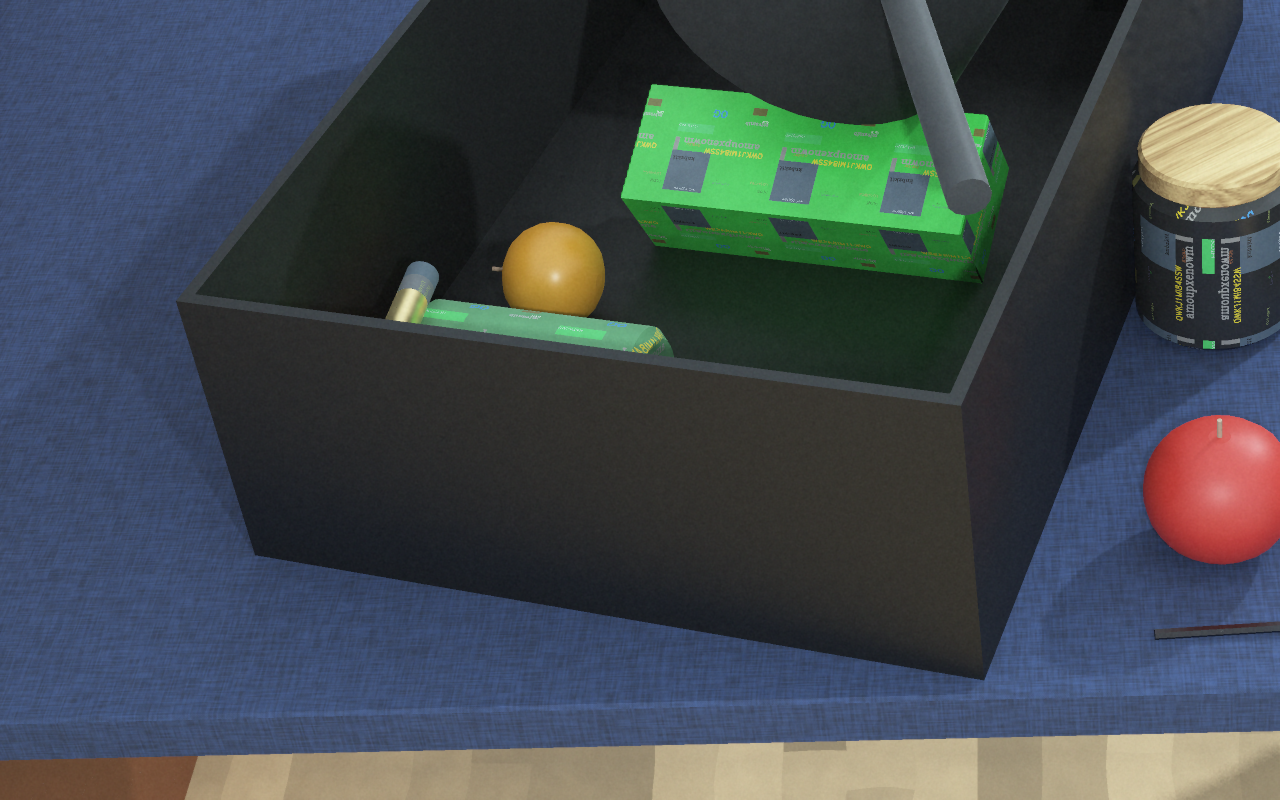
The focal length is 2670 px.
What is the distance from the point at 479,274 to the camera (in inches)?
62.37

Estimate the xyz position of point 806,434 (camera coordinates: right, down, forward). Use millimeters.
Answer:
(76, 16, 1212)

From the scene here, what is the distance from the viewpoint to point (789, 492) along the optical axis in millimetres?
1240

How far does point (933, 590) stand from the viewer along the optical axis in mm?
1246

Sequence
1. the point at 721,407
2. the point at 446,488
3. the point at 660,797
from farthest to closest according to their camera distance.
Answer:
the point at 660,797 → the point at 446,488 → the point at 721,407

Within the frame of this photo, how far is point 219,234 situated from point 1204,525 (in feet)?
2.23

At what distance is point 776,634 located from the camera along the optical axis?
1.31 meters

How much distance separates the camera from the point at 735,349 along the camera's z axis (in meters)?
1.49

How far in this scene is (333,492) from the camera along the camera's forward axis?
1.36m

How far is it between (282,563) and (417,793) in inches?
35.52

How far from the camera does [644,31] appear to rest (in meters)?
1.77

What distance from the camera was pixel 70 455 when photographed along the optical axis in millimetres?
1509

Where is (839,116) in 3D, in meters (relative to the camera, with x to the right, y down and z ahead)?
(0.108, -0.154, 1.452)

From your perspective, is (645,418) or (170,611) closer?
(645,418)

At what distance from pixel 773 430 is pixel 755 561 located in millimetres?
87

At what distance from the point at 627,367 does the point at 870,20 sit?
0.28 m

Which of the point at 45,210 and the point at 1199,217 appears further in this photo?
the point at 45,210
